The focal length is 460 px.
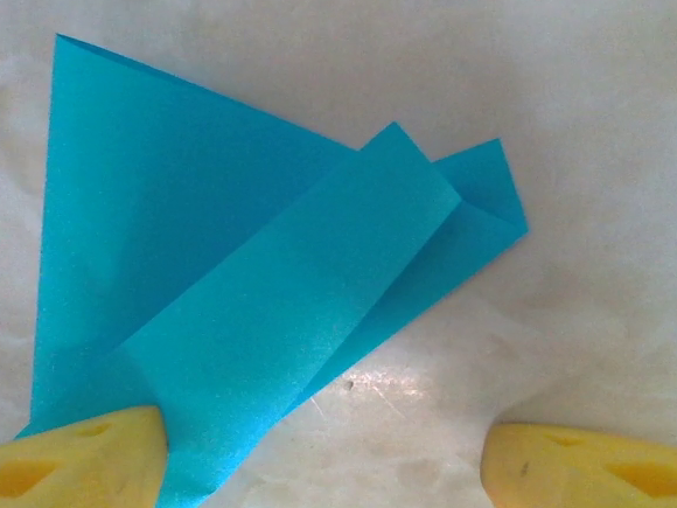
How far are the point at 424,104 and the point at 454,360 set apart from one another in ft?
0.149

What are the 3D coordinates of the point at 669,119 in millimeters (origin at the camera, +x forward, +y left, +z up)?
(63, -47, 19)

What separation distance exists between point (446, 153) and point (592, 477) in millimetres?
53

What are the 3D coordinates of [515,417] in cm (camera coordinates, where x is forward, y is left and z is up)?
(8.4, -3.3, -3.0)

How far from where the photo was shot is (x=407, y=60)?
71 mm

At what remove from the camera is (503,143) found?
70 mm

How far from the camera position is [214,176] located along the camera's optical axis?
8.3 cm

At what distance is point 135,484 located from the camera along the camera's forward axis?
3.22 inches

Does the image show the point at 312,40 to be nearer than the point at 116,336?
Yes

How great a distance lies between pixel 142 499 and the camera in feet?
0.279

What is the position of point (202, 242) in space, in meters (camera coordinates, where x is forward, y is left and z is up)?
(0.088, 0.026, 0.002)

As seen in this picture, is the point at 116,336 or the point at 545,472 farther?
the point at 116,336

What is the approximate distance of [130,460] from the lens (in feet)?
0.262

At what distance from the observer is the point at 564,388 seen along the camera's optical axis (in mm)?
79

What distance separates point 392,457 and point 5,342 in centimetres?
10.3

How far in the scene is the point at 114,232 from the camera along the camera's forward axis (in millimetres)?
92

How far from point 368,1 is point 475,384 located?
0.222ft

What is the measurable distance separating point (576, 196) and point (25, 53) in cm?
10.5

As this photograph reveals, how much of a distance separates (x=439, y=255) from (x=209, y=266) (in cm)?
4.4

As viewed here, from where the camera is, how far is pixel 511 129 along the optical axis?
70mm
